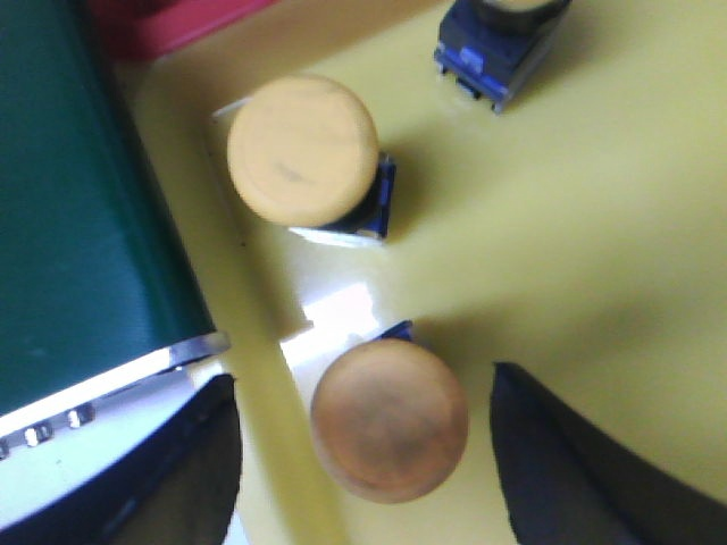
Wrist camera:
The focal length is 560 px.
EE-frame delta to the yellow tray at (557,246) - 6.9 centimeters right, 0.3 centimeters up, 9.7 centimeters forward
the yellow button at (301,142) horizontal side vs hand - left
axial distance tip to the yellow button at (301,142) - 4.3 centimeters
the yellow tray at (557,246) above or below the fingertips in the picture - above
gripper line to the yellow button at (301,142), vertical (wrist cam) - 4.9 centimeters up
